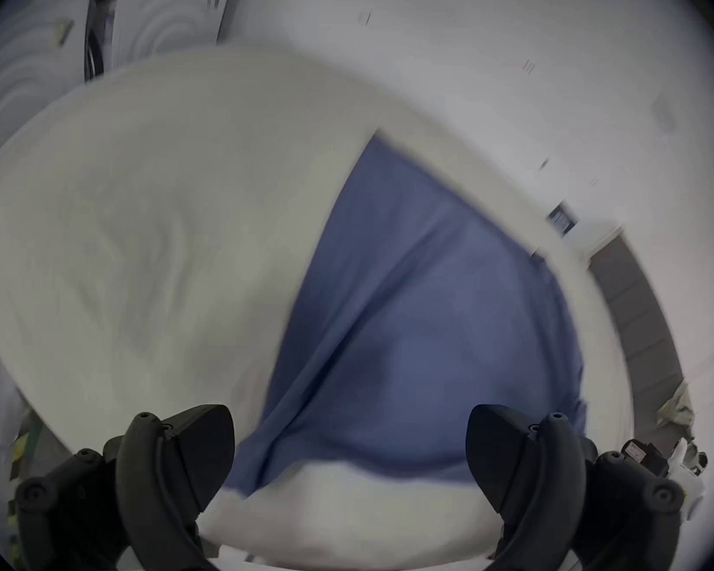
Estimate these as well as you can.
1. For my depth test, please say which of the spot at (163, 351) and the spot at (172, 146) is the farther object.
Given the spot at (163, 351) and the spot at (172, 146), the farther one from the lens is the spot at (172, 146).
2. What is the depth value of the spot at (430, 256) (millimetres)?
The spot at (430, 256) sits 326 millimeters from the camera.
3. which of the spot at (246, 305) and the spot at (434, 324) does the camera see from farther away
Of the two, the spot at (246, 305) and the spot at (434, 324), the farther is the spot at (434, 324).
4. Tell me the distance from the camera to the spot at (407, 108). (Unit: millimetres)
The range from the camera to the spot at (407, 108) is 738 millimeters.
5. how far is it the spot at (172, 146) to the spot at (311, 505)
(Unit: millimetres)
distance from the spot at (172, 146) to the spot at (311, 505) is roughly 415 millimeters
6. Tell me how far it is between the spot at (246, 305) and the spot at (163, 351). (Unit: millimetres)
The vector from the spot at (246, 305) to the spot at (163, 351) has a length of 80 millimeters.
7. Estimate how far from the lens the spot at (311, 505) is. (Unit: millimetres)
The distance between the lens and the spot at (311, 505) is 143 millimeters.
